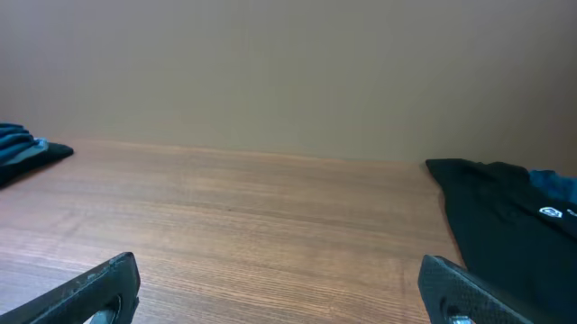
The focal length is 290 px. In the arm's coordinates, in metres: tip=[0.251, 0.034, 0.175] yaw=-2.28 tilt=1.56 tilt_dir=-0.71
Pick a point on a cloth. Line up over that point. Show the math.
Cloth: at (514, 225)
Spot straight below the gripper: below the image
Gap right in the image: about 0.302 m
Gap up in the image: about 0.242 m
Image right, in the arm's axes = (cos(yaw), sin(yaw)) = (cos(-2.28), sin(-2.28)) = (-0.651, -0.759)
Image up, in the arm's axes = (-sin(yaw), cos(yaw)) = (0.759, -0.651)
Move = gap right * image right + gap up * image up = 0.302 * (-0.651, -0.759) + 0.242 * (0.759, -0.651) = (-0.013, -0.387) m
Target = tip + move = (0.251, 0.034) + (-0.013, -0.387) = (0.238, -0.353) m
Distance to move = sqrt((-0.013)^2 + (-0.387)^2) = 0.387 m
Already lined up (within 0.02 m)? 0.387 >= 0.02, so no
